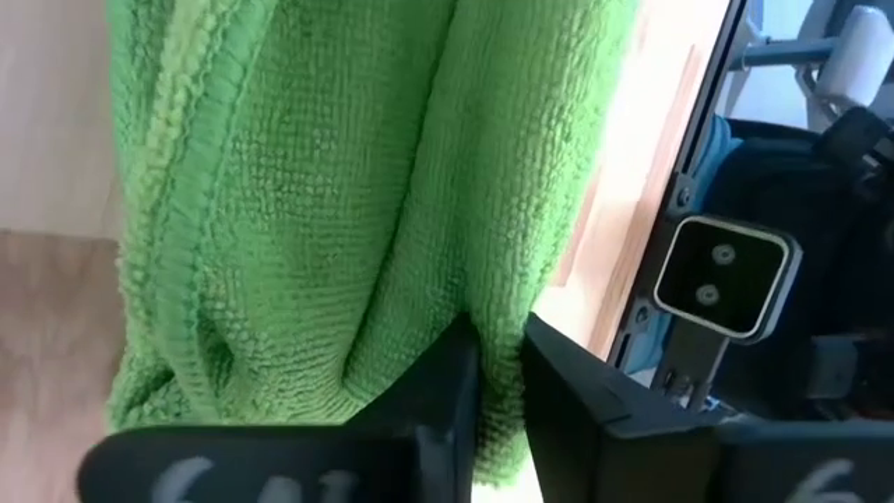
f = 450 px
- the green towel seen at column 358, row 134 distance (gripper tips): 55 mm
